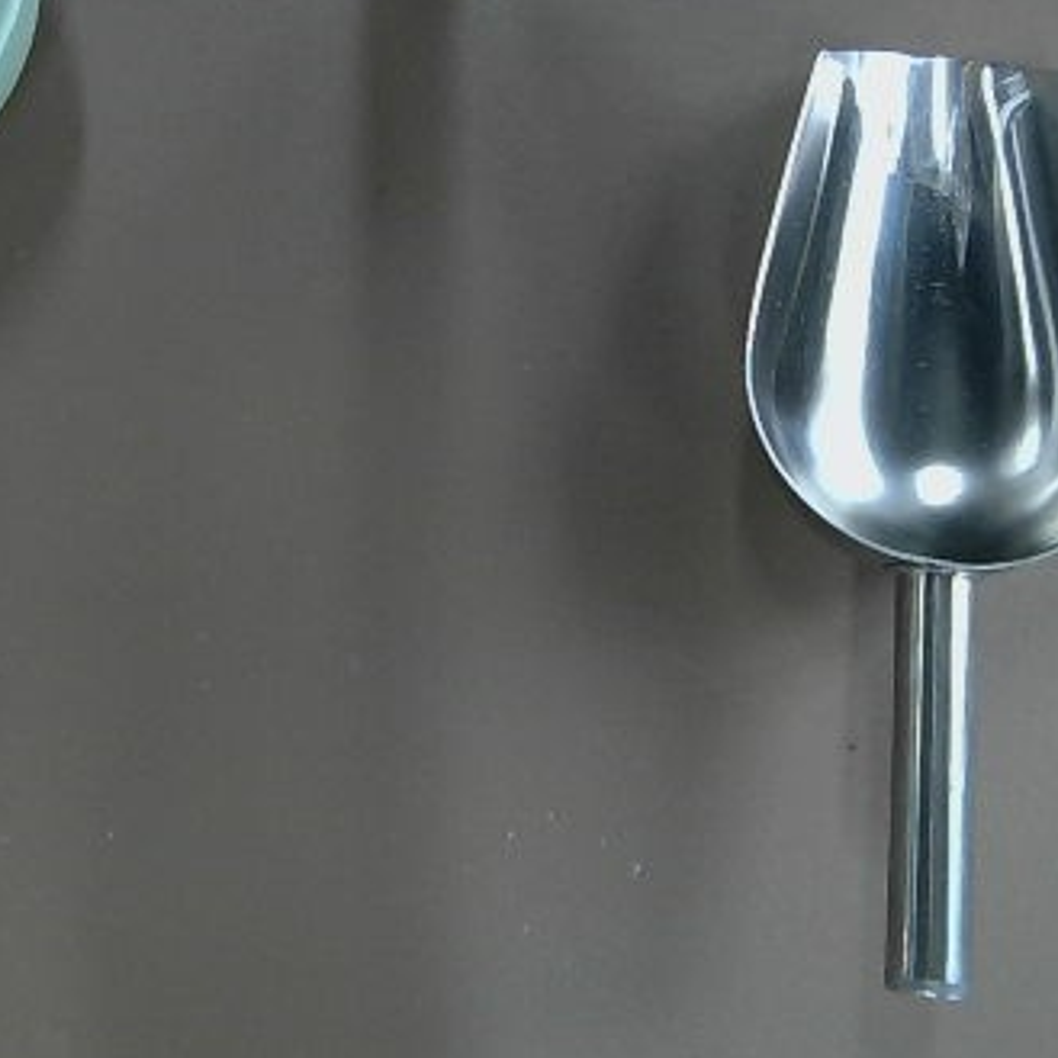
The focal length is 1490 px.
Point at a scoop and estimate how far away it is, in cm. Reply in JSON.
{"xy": [953, 348], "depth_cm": 37.7}
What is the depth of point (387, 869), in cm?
38.2
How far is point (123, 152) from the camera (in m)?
0.41
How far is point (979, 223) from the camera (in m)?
0.38
